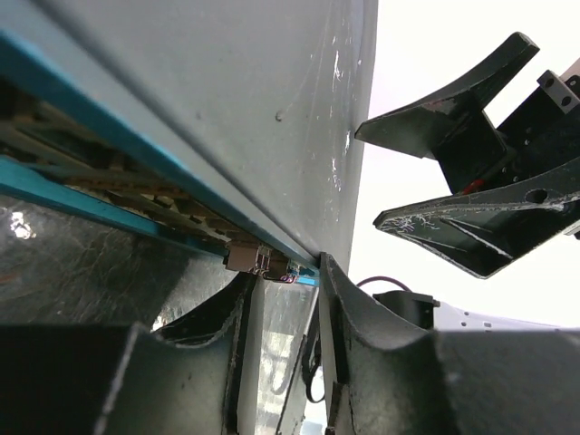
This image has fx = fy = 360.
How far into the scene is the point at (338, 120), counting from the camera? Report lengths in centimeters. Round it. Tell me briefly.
16 cm, roughly.
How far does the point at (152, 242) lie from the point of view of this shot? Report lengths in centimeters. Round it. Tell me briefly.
Looks like 11 cm.
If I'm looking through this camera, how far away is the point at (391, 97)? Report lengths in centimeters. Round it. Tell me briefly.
Depth: 61 cm.
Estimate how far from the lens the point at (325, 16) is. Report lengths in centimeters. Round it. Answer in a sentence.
The point at (325, 16) sits about 11 cm away.
